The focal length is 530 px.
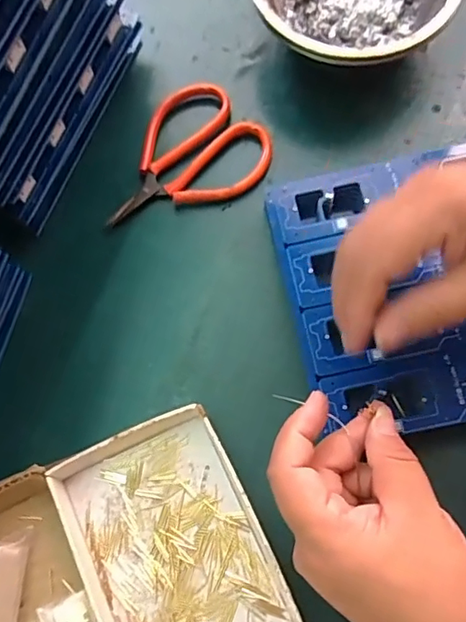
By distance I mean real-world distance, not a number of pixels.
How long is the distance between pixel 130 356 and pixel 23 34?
181 millimetres

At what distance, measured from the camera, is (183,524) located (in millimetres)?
284

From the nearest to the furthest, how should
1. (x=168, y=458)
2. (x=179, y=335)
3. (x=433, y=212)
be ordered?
1. (x=433, y=212)
2. (x=168, y=458)
3. (x=179, y=335)

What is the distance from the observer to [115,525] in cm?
28.8

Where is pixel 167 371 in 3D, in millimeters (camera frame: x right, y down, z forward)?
(-40, 38, 324)

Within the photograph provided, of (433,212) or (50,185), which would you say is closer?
(433,212)

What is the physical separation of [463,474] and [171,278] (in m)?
0.209

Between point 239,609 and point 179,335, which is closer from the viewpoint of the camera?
point 239,609

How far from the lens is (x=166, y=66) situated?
40.7 cm

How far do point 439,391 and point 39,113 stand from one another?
0.930 feet

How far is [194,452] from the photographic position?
29.8cm

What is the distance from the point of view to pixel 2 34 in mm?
298

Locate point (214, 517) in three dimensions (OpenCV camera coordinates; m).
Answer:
(-0.010, 0.116, 0.284)

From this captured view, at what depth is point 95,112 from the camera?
1.265 feet

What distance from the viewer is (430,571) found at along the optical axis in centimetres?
20.1

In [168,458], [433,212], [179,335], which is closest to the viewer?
[433,212]

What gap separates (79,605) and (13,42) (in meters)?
0.297

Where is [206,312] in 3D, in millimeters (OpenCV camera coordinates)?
(-16, 3, 335)

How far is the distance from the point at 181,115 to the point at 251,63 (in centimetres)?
6.2

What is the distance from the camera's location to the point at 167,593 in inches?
10.69

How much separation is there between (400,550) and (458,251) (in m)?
0.124

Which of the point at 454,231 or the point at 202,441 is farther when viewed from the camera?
the point at 202,441

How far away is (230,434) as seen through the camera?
0.296m
